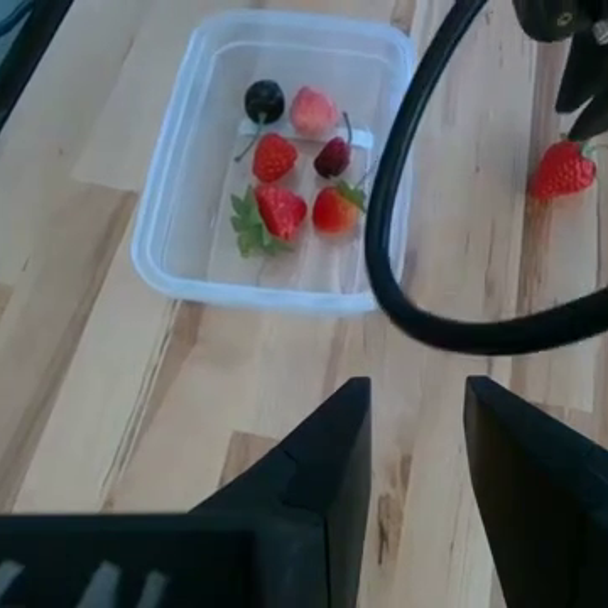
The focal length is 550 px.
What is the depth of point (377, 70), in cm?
34.5
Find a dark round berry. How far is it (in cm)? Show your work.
Pixel: (264, 100)
Edges: (265, 80), (265, 122)
Size in the image = 122 - 80 = 42 px
Real size ≈ 2.5 cm
Depth = focal length · real size / size in the image = 550 · 2.5 / 42 = 32.7 cm
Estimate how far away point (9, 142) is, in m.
0.315
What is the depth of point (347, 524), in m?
0.072
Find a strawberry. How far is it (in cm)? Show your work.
Pixel: (316, 115)
Edges: (296, 98), (328, 130)
Size in the image = √((328 - 296)² + (130 - 98)²) = 45 px
Real size ≈ 2.7 cm
Depth = focal length · real size / size in the image = 550 · 2.7 / 45 = 33.0 cm
